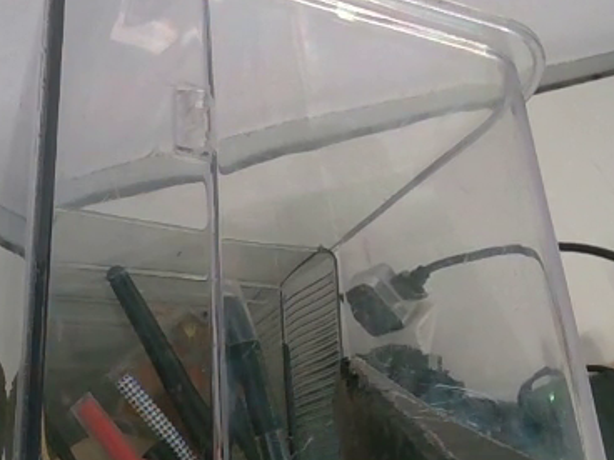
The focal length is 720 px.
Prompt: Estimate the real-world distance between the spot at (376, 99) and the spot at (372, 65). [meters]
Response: 0.012 m.

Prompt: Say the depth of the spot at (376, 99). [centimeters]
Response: 25.6 cm.

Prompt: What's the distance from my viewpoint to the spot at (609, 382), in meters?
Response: 0.449 m.

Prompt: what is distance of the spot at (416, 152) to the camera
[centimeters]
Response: 27.4 cm.

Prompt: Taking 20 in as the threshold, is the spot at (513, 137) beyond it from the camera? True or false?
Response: False.

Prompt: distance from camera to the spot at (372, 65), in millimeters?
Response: 250 mm.

